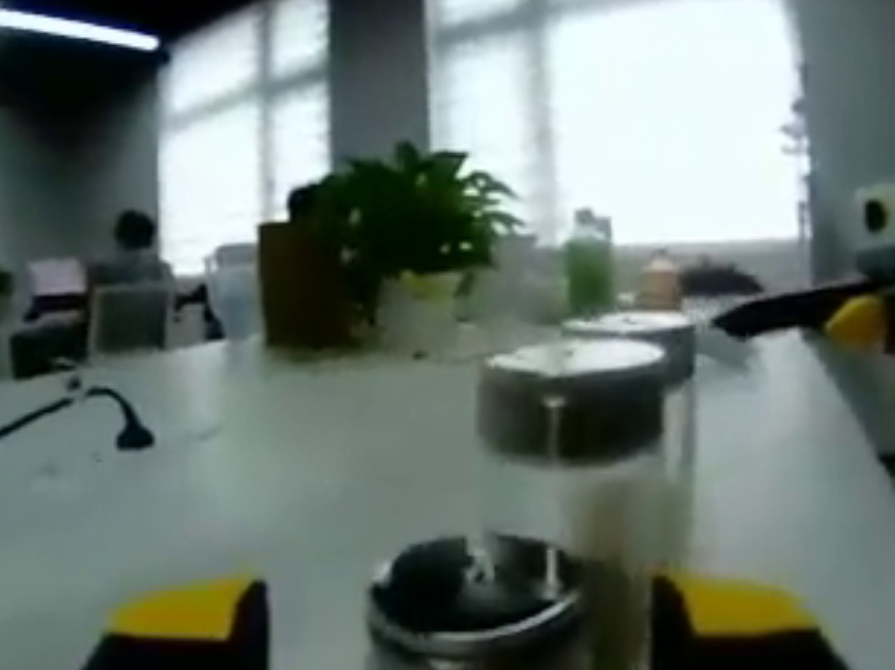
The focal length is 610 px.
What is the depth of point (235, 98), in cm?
363.4
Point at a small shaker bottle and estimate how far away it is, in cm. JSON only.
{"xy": [574, 475], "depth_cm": 15.5}
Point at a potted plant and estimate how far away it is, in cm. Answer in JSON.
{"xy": [410, 220], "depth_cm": 104.6}
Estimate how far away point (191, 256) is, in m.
3.962
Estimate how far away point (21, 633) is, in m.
0.197
